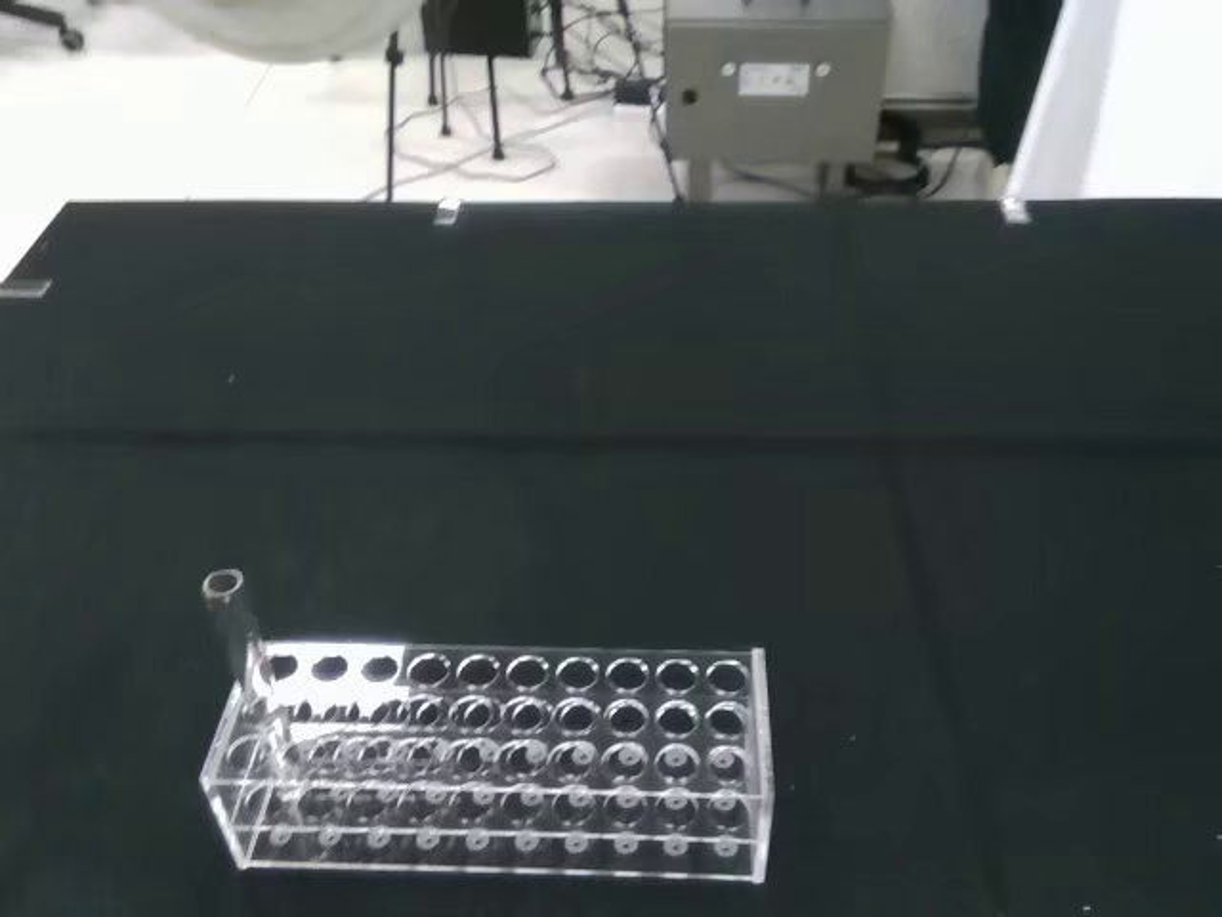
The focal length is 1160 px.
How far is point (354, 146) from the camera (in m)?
2.803
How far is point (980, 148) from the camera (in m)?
2.572
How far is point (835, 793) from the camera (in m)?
0.586
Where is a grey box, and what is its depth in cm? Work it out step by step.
Position in the image: (774, 86)
Edges: (667, 82), (883, 82)
Span in pixels = 883 - 667 = 216 px
Actual span: about 41.6 cm
Depth = focal length * actual span / span in pixels = 1160 * 41.6 / 216 = 223.4 cm
